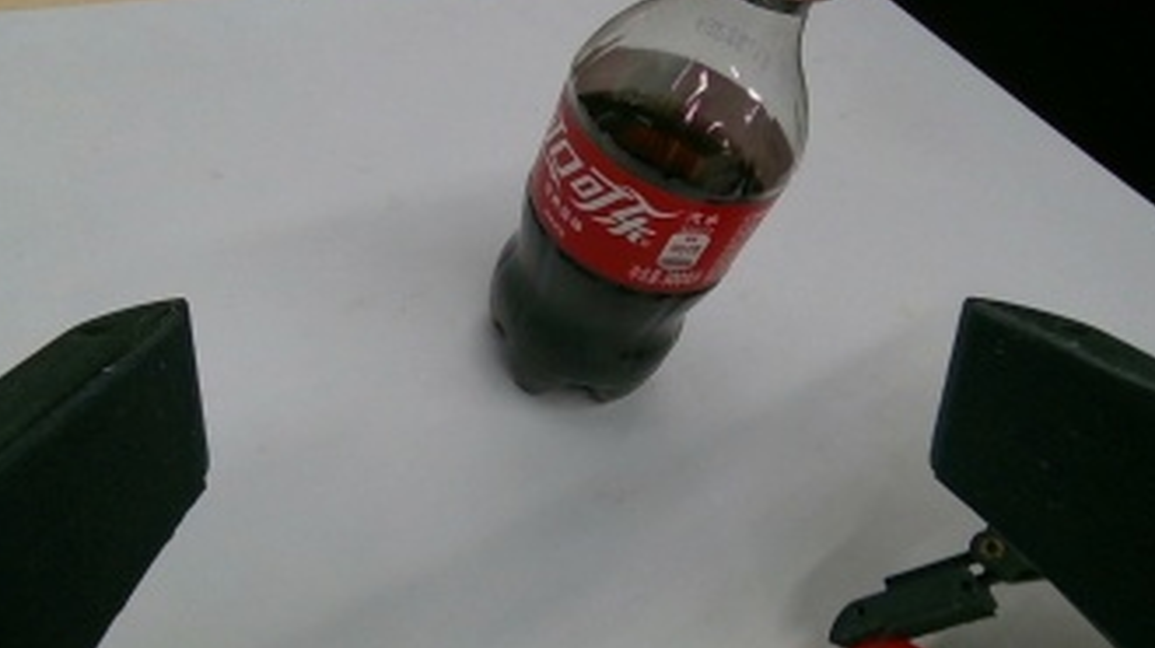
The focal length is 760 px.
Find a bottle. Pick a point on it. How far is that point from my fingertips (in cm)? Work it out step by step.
Where the fingertips would meet: at (586, 332), depth ≈ 11.2 cm
Bottle: at (673, 138), depth ≈ 16.9 cm
Ahead = object depth - fingertip depth = 16.9 - 11.2 = 5.7 cm
Right of the fingertips ≈ 2.5 cm
Down from the fingertips ≈ -4.2 cm
Total distance = √(ahead² + right² + down²) = √(5.7² + 2.5² + (-4.2)²) = 7.5 cm
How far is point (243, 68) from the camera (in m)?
0.305
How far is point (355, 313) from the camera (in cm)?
24.8
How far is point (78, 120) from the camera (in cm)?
26.6
